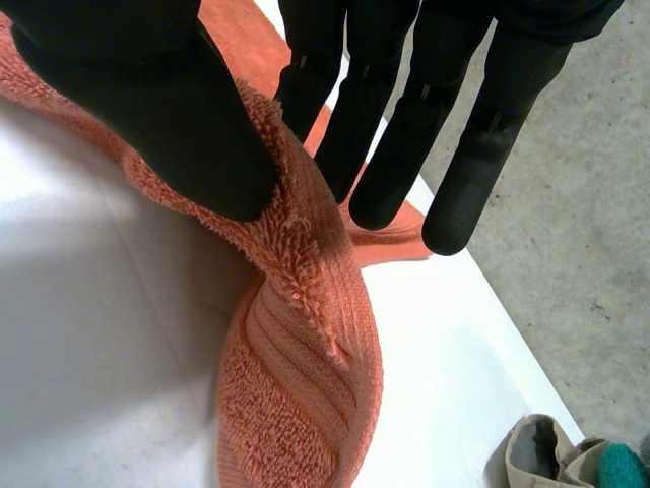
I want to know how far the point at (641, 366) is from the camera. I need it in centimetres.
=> 52.4 cm
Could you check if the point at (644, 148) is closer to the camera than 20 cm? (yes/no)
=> no
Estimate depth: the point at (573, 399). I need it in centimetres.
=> 57.1 cm
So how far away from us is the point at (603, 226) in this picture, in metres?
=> 0.531 m
